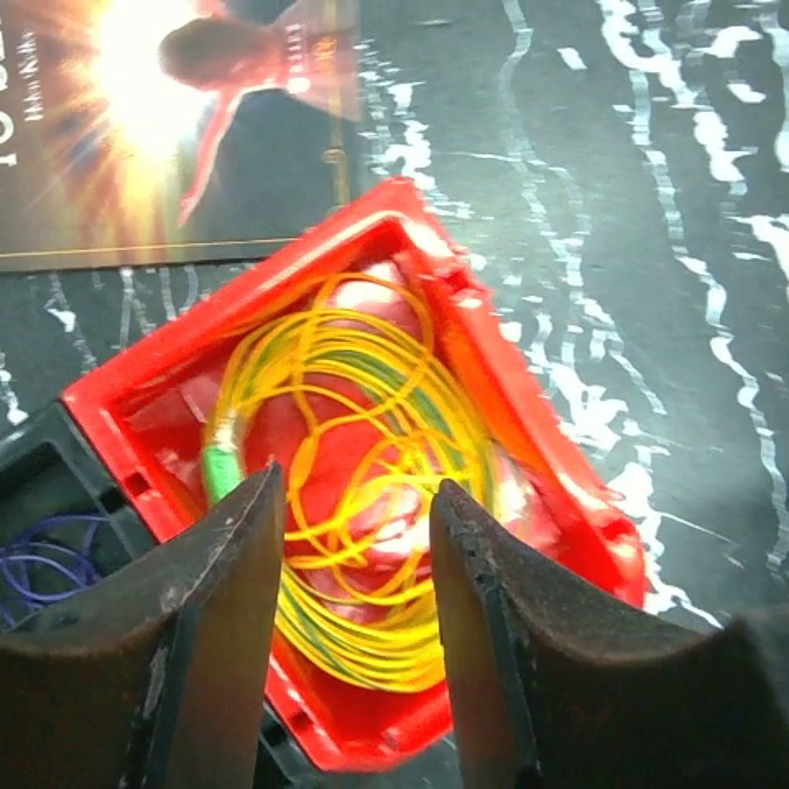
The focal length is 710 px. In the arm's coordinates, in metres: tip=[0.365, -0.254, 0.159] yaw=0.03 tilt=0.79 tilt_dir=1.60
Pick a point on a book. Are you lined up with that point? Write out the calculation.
Book: pixel (55, 132)
Going straight down, the gripper lands at: (354, 422)
Gap right in the picture ≈ -0.114 m
Gap up in the picture ≈ 0.108 m
Picture right, in the arm's axes = (cos(yaw), sin(yaw)) = (cos(0.03), sin(0.03)) = (1.000, 0.030)
Picture up, in the arm's axes = (-sin(yaw), cos(yaw)) = (-0.030, 1.000)
Move = gap right · picture right + gap up · picture up = -0.114 · (1.000, 0.030) + 0.108 · (-0.030, 1.000) = (-0.117, 0.105) m
Goal = tip + move = (0.365, -0.254) + (-0.117, 0.105) = (0.248, -0.149) m
Distance to move = √((-0.117)² + 0.105²) = 0.157 m
Lined up (within 0.02 m)? 0.157 ≥ 0.02, so no
